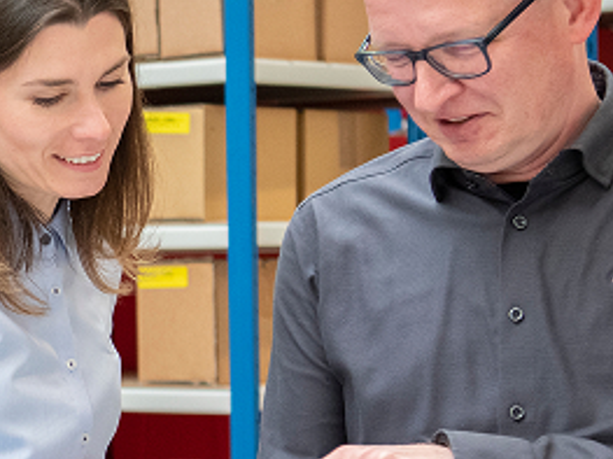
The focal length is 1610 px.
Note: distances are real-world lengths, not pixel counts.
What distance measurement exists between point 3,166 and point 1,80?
0.33 ft

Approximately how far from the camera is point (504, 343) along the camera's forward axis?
56.7 inches

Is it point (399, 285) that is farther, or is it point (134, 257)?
point (134, 257)

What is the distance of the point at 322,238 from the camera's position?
5.18 feet

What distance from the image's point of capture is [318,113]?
380 cm

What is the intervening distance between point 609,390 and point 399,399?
190mm

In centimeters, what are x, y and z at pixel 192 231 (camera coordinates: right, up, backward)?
(-25, -1, -358)

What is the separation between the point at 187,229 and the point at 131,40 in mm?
1660

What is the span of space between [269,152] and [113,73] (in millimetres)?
1834

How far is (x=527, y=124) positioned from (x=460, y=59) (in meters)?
0.09

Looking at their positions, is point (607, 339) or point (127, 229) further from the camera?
point (127, 229)

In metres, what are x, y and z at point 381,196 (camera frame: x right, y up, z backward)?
(0.07, 0.03, -1.57)

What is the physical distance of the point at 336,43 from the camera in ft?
12.4

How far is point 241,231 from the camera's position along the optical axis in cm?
354

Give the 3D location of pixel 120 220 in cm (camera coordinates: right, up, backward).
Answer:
(-23, 1, -197)

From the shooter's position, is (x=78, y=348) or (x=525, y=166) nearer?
(x=525, y=166)

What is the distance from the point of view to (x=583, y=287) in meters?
1.43

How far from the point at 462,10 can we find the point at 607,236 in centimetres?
24

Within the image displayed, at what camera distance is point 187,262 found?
3642mm

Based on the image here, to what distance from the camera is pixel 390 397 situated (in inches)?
58.2

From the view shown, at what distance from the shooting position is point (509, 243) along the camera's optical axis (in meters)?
1.47
